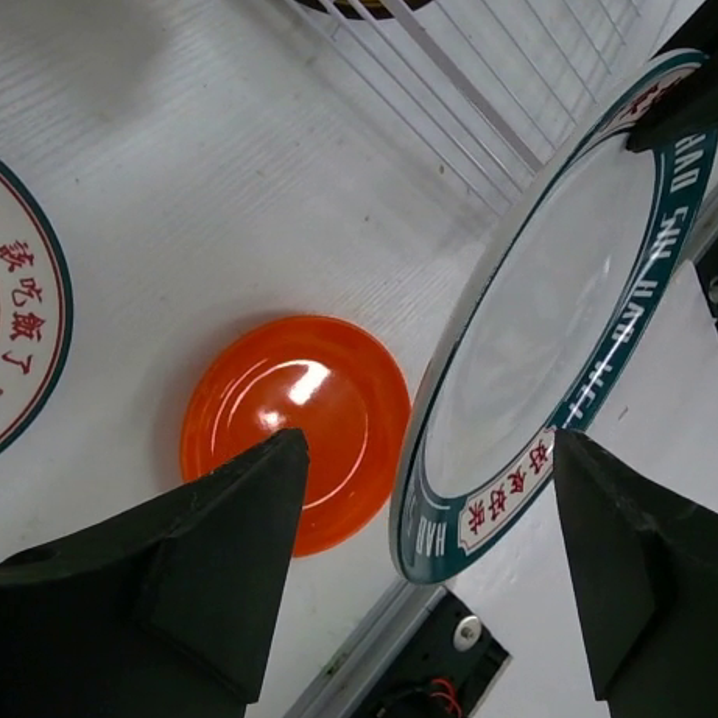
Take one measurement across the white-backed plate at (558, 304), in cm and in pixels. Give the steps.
True size: about 16.6 cm
Edges: (409, 579), (694, 51)
Apparent size = sqrt((694 - 409)^2 + (579 - 51)^2) = 600 px
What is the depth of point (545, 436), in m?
0.253
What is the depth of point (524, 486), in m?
0.249
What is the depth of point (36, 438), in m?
0.298
